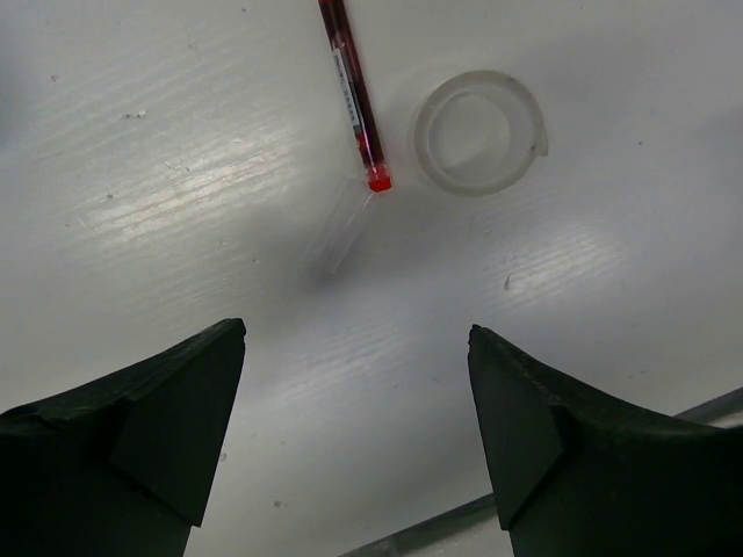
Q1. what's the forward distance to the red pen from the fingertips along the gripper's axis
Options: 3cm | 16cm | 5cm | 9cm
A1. 9cm

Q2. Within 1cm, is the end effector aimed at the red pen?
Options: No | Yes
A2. No

